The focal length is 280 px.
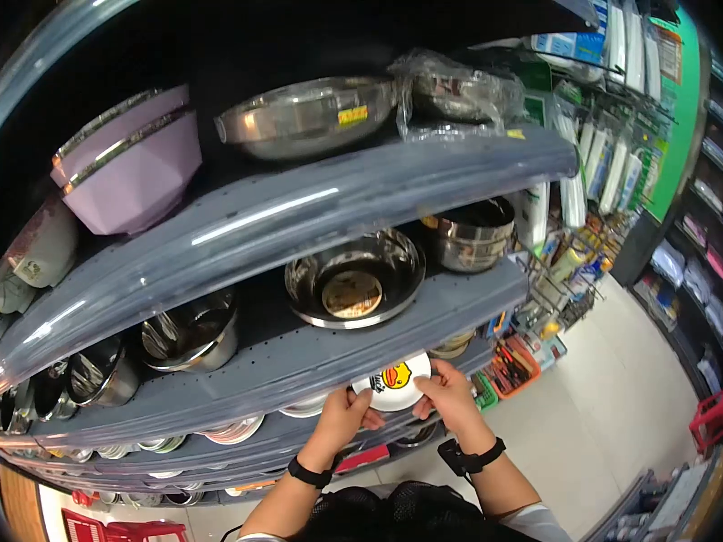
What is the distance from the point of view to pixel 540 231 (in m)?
0.42

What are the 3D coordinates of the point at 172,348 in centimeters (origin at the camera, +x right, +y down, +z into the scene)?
(-31.2, 12.5, 36.9)

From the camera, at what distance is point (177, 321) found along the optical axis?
1.291ft

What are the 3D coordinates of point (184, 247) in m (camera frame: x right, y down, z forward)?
(-0.118, -0.017, 0.158)

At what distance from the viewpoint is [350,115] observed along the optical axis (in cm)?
15.9

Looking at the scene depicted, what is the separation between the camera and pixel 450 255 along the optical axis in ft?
1.37

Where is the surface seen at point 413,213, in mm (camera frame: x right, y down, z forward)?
(40, -44, 206)

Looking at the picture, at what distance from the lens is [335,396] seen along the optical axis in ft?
1.24

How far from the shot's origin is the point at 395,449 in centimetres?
112.2

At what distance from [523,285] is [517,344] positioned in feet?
3.90

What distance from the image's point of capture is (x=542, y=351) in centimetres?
138.4

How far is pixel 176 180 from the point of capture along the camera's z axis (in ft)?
0.58

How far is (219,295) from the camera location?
0.40 m
